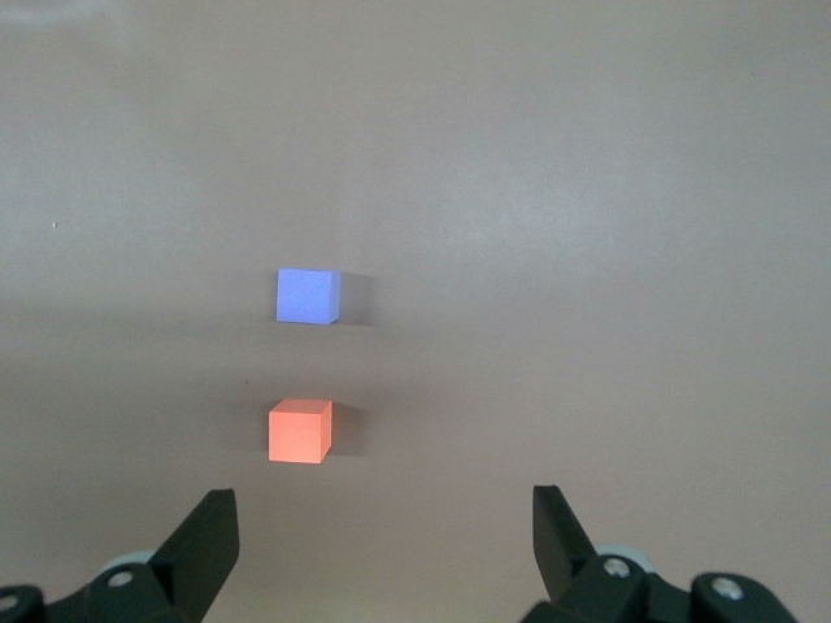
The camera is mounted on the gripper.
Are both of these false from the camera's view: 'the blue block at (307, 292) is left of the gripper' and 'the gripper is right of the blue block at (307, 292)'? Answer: no
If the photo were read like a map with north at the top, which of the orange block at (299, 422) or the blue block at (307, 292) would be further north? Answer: the blue block
